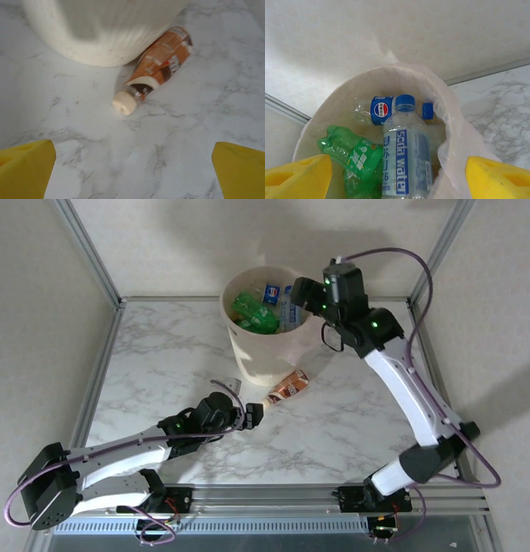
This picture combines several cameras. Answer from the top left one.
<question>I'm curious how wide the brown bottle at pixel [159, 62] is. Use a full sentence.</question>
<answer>The physical width of the brown bottle at pixel [159, 62] comes out to 5.1cm.</answer>
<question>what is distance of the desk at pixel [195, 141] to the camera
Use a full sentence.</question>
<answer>In camera coordinates, the desk at pixel [195, 141] has a depth of 26.7cm.</answer>
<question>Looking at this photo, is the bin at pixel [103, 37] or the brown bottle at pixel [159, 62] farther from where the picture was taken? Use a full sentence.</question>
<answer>Of the bin at pixel [103, 37] and the brown bottle at pixel [159, 62], the more distant from the viewpoint is the brown bottle.</answer>
